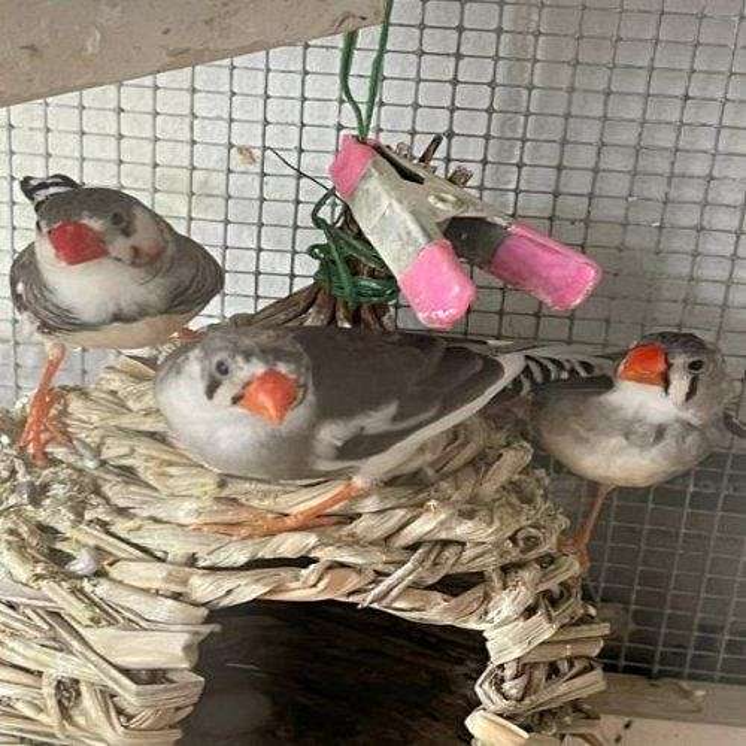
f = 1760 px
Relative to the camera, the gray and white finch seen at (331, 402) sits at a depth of 0.384 m.
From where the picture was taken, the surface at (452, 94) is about 0.480 m away.
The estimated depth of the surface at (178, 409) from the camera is 0.387 m.
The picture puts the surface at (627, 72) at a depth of 0.482 m.
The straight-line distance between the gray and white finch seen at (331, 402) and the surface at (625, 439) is 0.097 m.
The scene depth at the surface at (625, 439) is 0.446 m.
